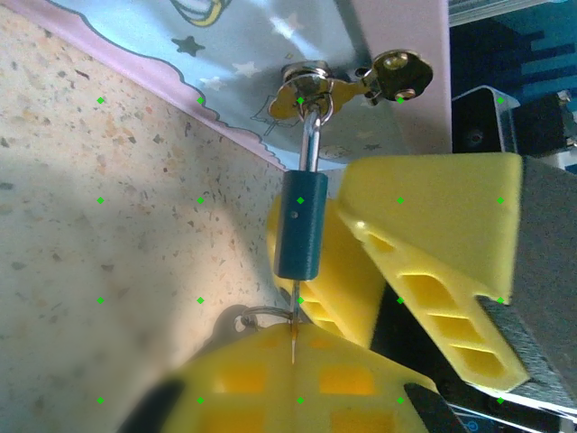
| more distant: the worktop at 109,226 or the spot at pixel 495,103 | spot at pixel 495,103 |
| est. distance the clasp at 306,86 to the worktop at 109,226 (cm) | 5.7 |
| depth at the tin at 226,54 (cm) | 7.9 |
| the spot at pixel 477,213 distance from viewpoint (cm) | 7.1 |
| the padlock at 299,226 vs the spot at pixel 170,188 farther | spot at pixel 170,188 |
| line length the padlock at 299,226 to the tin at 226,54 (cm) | 4.3 |
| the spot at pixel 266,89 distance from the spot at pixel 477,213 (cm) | 5.9 |
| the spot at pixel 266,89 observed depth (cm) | 9.2 |
